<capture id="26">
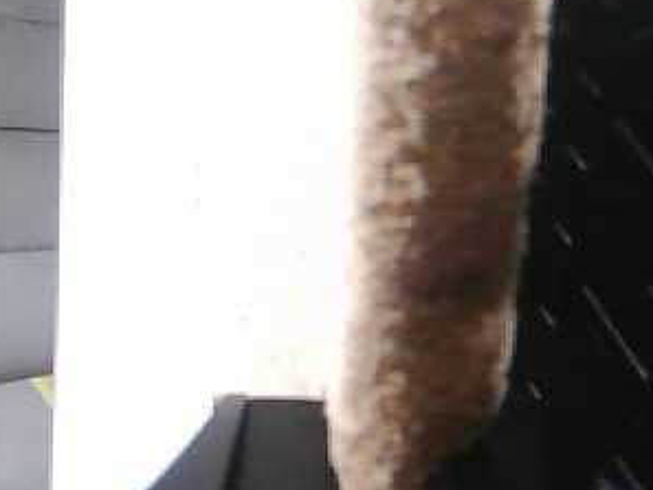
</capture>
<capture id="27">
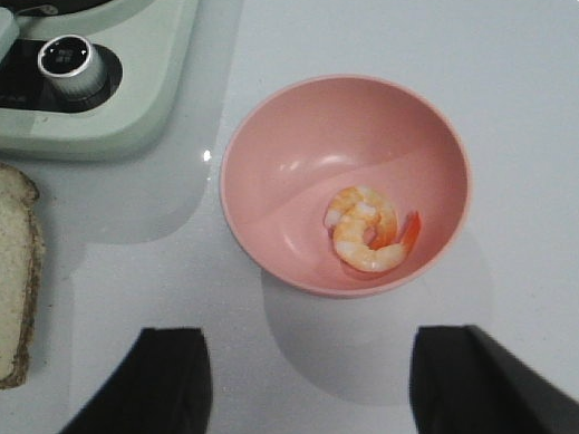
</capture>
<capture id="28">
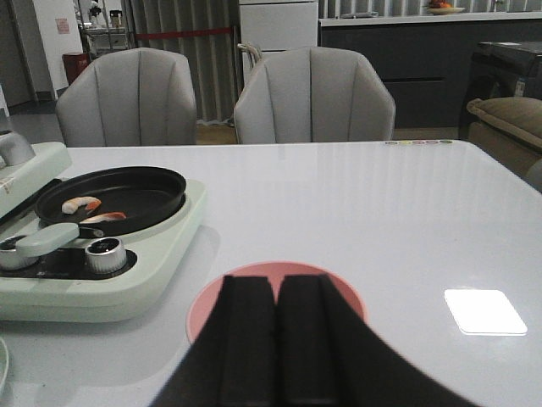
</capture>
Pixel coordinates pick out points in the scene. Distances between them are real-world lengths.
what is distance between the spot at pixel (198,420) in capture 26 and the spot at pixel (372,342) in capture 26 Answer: 0.338 metres.
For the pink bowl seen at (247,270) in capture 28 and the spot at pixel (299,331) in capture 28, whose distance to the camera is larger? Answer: The pink bowl seen at (247,270) in capture 28.
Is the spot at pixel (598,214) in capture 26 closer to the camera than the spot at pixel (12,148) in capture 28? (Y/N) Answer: Y.
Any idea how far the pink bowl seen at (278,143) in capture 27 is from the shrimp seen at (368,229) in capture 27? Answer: 0.077 metres.
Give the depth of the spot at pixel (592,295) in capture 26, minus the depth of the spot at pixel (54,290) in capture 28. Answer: -0.195 metres.
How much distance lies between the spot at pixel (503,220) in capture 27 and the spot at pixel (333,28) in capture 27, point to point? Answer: 0.193 metres.
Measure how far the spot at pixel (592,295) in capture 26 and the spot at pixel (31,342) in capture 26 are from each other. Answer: 0.990 metres.
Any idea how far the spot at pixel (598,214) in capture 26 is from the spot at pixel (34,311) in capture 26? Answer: 1.004 metres.
